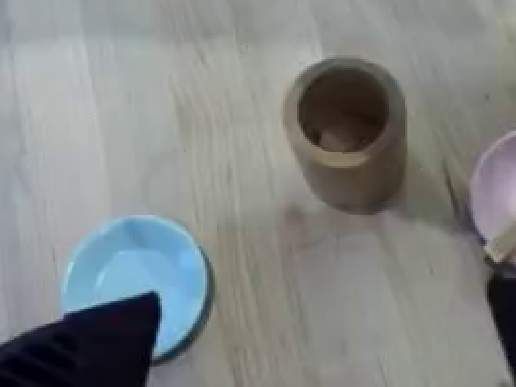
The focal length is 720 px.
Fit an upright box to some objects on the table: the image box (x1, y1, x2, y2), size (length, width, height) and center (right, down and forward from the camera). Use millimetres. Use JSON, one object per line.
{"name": "brown wooden cup", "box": [283, 57, 407, 213], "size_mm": [64, 55, 58], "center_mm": [47, -25, 361]}

